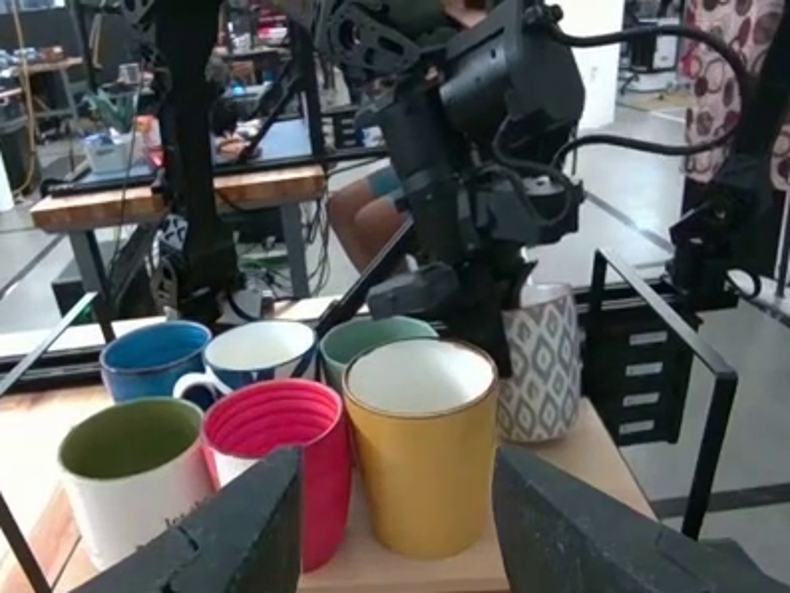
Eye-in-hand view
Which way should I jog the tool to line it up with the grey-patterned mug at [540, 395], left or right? right
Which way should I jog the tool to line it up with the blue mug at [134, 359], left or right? left
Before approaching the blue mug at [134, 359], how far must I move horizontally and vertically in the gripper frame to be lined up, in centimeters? left: 18.1; down: 11.5
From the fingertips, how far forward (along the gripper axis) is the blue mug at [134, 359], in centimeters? 38.4
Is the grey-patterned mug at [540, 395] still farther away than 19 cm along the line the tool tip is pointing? yes
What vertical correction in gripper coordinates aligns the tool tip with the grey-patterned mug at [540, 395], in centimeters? down: 12.9
